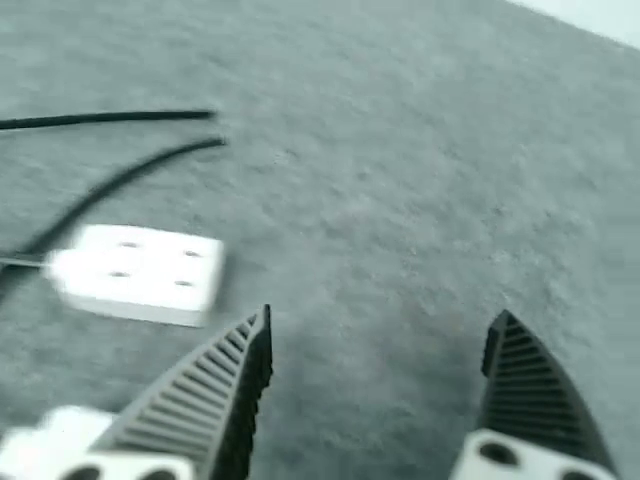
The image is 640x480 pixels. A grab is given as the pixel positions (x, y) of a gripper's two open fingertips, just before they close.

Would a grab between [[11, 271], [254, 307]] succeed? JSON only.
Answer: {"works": true}

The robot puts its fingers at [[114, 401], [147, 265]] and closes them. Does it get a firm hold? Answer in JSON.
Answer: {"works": false, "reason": "finger_hits_object"}

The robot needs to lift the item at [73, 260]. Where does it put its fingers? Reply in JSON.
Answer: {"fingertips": [[120, 347], [154, 226]]}

